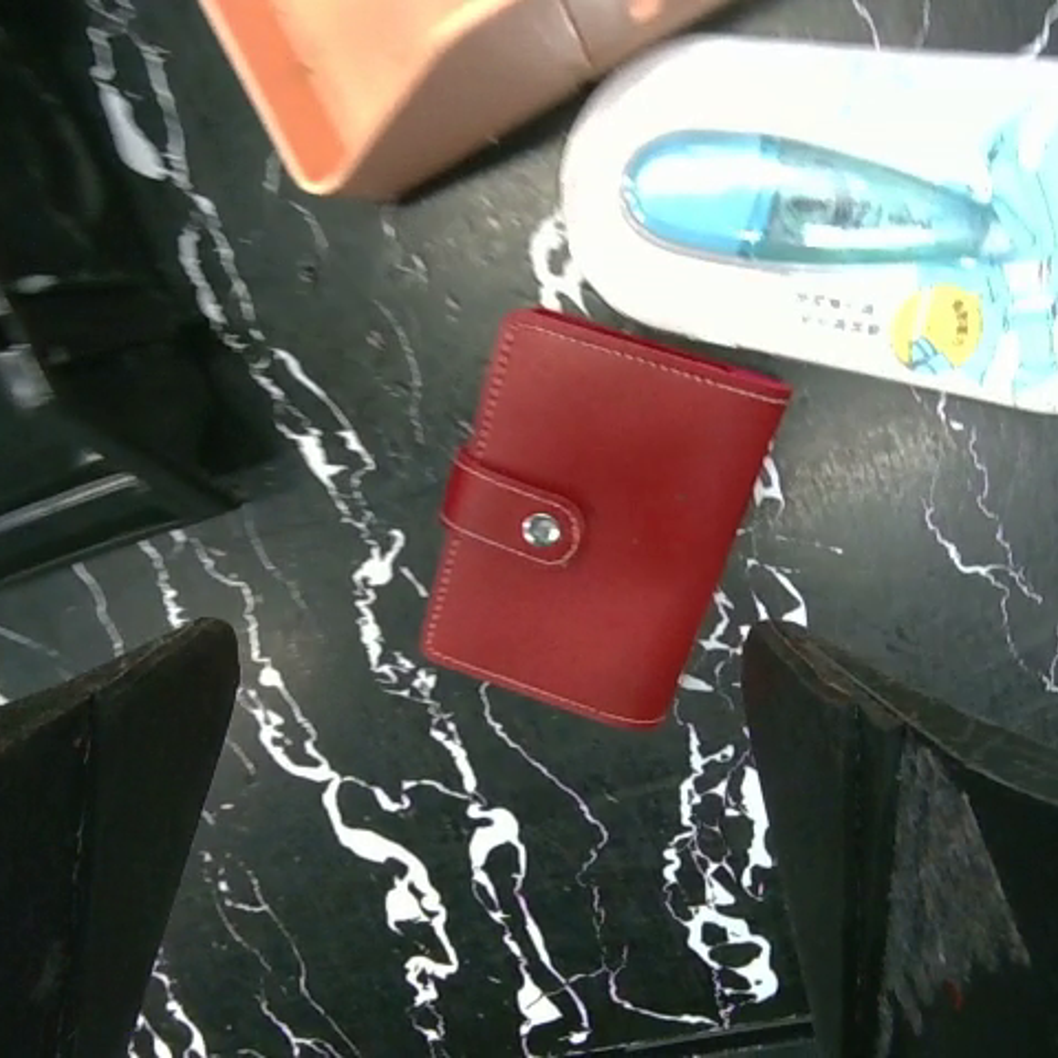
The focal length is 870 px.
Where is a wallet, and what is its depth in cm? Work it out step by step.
Pixel: (600, 490)
Edge pixels: (529, 694), (651, 345)
Apparent span = √((651 − 529)² + (694 − 345)²) = 370 px
Physical span ≈ 10.4 cm
Distance from the camera = focal length × physical span / apparent span = 870 × 10.4 / 370 = 24.5 cm
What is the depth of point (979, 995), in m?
0.08
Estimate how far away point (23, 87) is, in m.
0.22
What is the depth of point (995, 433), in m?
0.23
